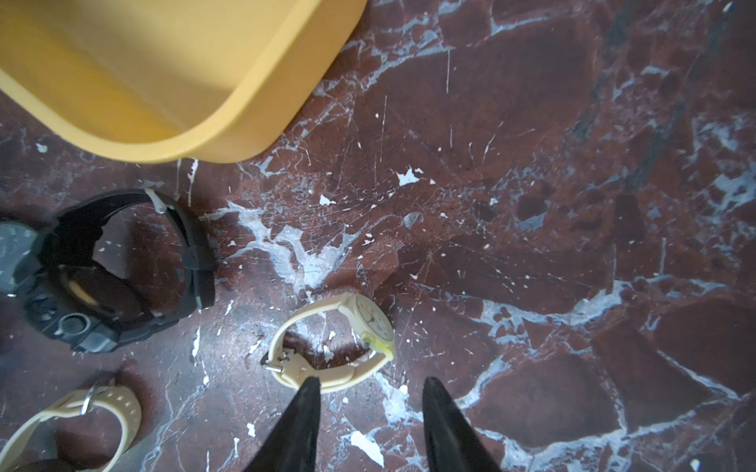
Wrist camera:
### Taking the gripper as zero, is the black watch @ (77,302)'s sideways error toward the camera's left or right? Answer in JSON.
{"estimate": "left"}

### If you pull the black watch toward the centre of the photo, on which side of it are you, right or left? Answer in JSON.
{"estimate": "right"}

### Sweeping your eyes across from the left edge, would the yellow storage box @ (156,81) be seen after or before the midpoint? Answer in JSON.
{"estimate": "before"}

